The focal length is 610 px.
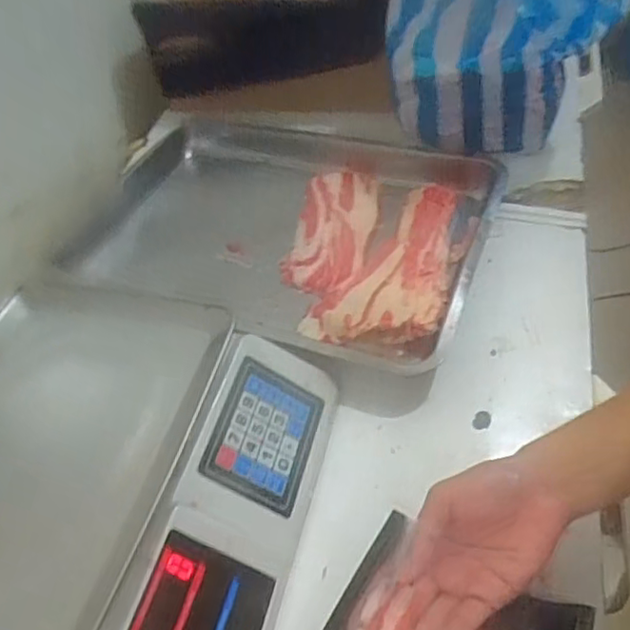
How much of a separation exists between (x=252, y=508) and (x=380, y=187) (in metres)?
0.455

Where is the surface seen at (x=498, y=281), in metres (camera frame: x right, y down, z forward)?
(0.204, -0.038, 0.679)

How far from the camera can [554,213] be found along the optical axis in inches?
29.19

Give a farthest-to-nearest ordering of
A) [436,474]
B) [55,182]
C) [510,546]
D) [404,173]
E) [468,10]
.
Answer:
[55,182]
[404,173]
[468,10]
[436,474]
[510,546]

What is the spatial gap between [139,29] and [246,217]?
37.0 cm

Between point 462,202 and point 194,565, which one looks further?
point 462,202

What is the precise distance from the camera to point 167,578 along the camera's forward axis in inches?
17.47

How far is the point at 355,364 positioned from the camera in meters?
0.577

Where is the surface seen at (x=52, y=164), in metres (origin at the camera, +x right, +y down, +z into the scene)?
(-0.386, -0.222, 0.896)

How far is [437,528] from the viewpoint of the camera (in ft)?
1.386

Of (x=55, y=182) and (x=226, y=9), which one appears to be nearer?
(x=226, y=9)

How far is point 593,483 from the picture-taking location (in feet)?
1.411

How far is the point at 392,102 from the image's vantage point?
821 millimetres

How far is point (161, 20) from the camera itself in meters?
0.886

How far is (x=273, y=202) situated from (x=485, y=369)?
356 millimetres

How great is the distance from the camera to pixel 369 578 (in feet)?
1.485

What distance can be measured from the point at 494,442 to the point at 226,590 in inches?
10.63

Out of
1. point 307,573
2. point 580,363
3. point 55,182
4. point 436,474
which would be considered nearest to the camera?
point 307,573

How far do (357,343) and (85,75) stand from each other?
62.1cm

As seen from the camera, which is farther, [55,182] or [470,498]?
[55,182]

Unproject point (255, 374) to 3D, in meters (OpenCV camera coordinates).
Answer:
(-0.054, 0.054, 0.557)

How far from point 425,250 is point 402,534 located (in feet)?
1.119

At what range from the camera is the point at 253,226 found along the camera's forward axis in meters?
0.767
